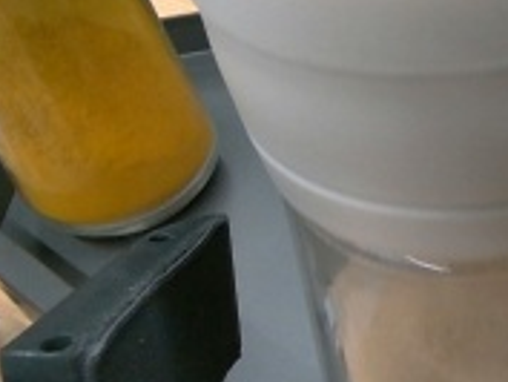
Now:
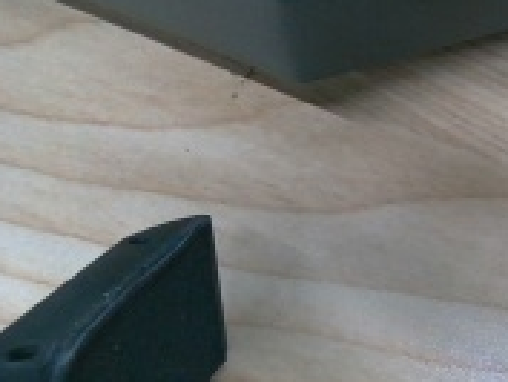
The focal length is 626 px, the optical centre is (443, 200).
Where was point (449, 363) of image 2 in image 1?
out of view
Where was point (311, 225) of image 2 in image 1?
out of view
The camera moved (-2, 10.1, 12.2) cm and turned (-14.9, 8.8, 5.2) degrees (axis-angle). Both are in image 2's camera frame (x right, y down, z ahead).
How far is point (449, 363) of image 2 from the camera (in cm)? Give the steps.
Same point in image 1: out of view, so can't triangulate
Depth by eye: about 13.6 cm
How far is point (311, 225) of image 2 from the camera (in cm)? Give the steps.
Same point in image 1: out of view, so can't triangulate
Depth by eye: about 15.2 cm
